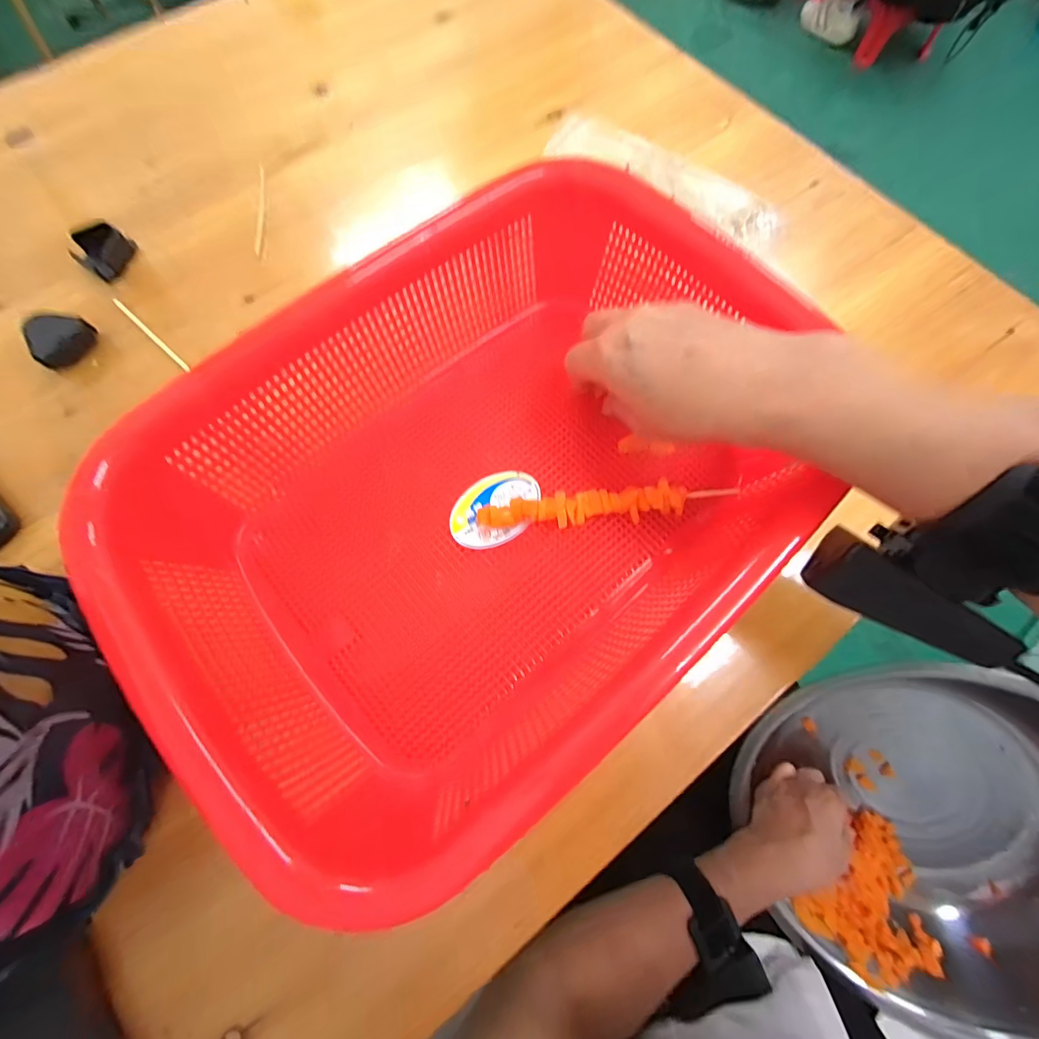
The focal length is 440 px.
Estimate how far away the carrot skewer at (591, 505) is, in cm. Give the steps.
Edge pixels: (476, 520), (738, 492)
True size ≈ 15.1 cm
Size in the image = √((738 − 476)² + (520 − 492)²) = 263 px
Distance from the camera = focal length × true size / size in the image = 440 × 15.1 / 263 = 25.3 cm
